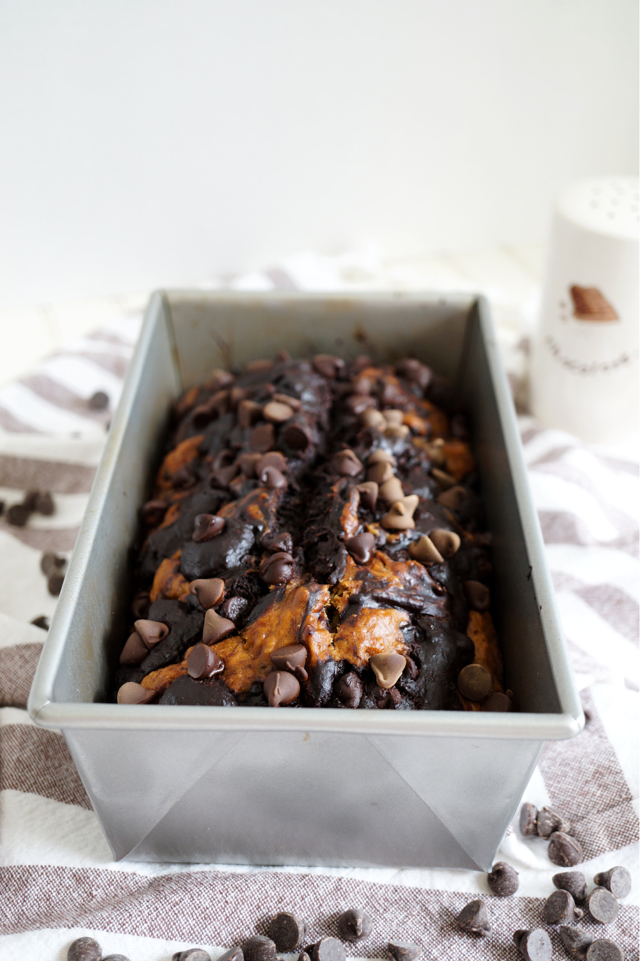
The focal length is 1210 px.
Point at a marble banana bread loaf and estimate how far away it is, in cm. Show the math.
Position in the image: (313, 546)
Edges: (114, 690), (469, 445)
Size in pixels = sqrt((469 - 114)^2 + (690 - 445)^2) = 431 px
True size ≈ 13.4 cm
Depth = focal length * true size / size in pixels = 1210 * 13.4 / 431 = 37.6 cm
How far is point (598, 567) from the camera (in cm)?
44.6
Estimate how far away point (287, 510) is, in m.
0.388
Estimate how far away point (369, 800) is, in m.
0.329
